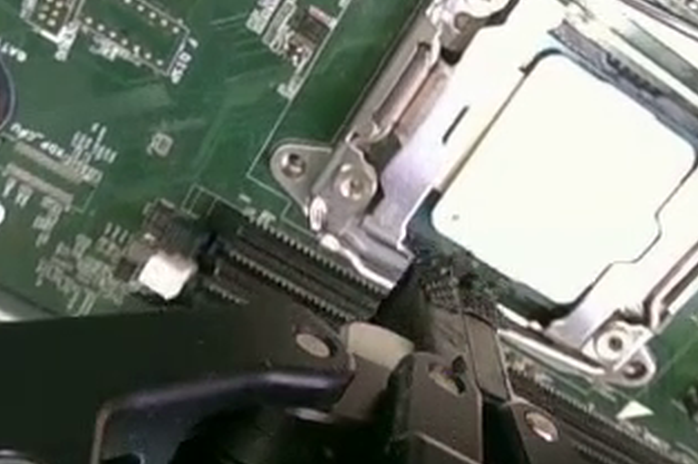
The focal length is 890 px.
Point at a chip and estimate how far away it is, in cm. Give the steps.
Location: (560, 175)
Endpoints: (508, 272), (625, 96)
Size in the image = sqrt((625 - 508)**2 + (272 - 96)**2) = 211 px
Physical size ~ 4.2 cm
Distance = focal length * physical size / size in the image = 890 * 4.2 / 211 = 17.7 cm
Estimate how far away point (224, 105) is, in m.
0.18
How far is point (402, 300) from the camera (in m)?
0.15
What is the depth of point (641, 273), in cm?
19.1
